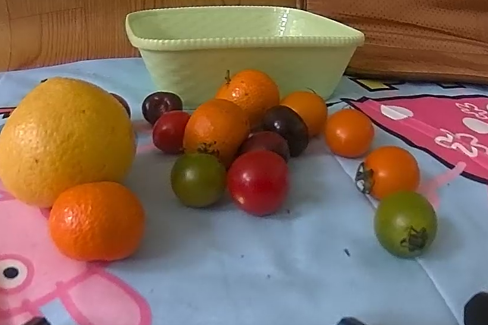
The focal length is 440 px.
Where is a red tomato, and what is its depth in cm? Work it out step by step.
Location: (258, 182)
Endpoints: (257, 150), (257, 215)
Size in the image = 215 - 150 = 65 px
True size ~ 3.0 cm
Depth = focal length * true size / size in the image = 440 * 3.0 / 65 = 20.3 cm
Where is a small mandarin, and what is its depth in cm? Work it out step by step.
Location: (97, 221)
Endpoints: (47, 221), (144, 221)
Size in the image = 144 - 47 = 97 px
True size ~ 3.9 cm
Depth = focal length * true size / size in the image = 440 * 3.9 / 97 = 17.7 cm
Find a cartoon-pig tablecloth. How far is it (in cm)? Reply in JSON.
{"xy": [248, 306], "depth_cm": 16.4}
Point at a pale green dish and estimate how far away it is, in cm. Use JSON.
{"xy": [242, 47], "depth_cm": 27.1}
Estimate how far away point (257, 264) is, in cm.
18.2
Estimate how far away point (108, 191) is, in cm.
17.1
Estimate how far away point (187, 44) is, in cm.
26.3
